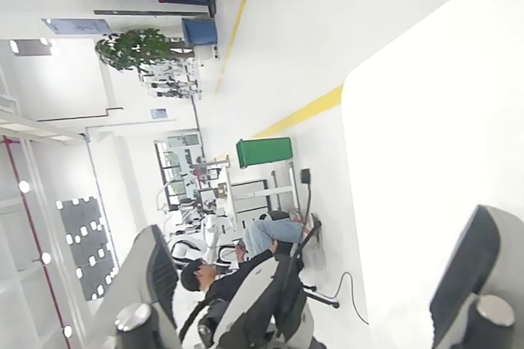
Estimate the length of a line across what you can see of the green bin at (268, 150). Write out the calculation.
Real span: about 47.3 cm
Edge pixels: (237, 155), (291, 145)
Span in the image = sqrt((291 - 237)^2 + (155 - 145)^2) = 55 px
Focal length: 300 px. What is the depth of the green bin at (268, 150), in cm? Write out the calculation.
Distance = focal length * real span / span in the image = 300 * 47.3 / 55 = 258.0 cm
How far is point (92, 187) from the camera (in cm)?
580.4
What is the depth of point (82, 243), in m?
5.74
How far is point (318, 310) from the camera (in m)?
2.89
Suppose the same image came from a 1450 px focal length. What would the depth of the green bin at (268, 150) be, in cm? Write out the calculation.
Distance = focal length * real span / span in the image = 1450 * 47.3 / 55 = 1247.0 cm
